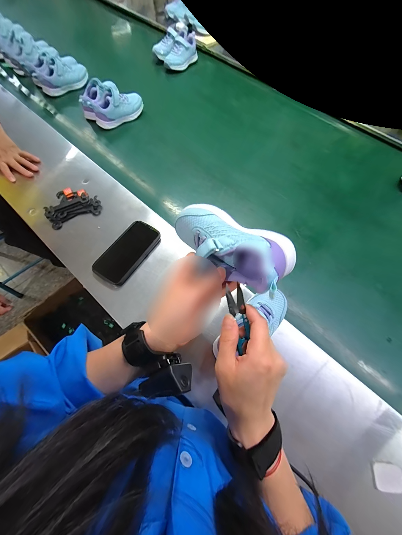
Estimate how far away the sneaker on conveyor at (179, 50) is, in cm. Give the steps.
Edges: (180, 35), (180, 71)
True span across the view ≈ 15.2 cm
Apparent span = 71 − 35 = 36 px
Focal length ≈ 200 px
Distance = focal length × true span / apparent span = 200 × 15.2 / 36 = 84.4 cm
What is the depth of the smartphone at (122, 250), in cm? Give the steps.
Edges: (151, 226), (102, 280)
True span across the view ≈ 16.8 cm
Apparent span = √((151 − 102)² + (280 − 226)²) = 73 px
Distance = focal length × true span / apparent span = 200 × 16.8 / 73 = 46.0 cm
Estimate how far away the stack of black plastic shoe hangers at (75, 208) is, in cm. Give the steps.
Edges: (44, 215), (96, 197)
True span across the view ≈ 14.1 cm
Apparent span = √((96 − 44)² + (215 − 197)²) = 55 px
Distance = focal length × true span / apparent span = 200 × 14.1 / 55 = 51.3 cm
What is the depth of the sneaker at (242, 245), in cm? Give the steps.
Edges: (176, 218), (290, 272)
True span across the view ≈ 17.1 cm
Apparent span = √((290 − 176)² + (272 − 218)²) = 126 px
Distance = focal length × true span / apparent span = 200 × 17.1 / 126 = 27.1 cm
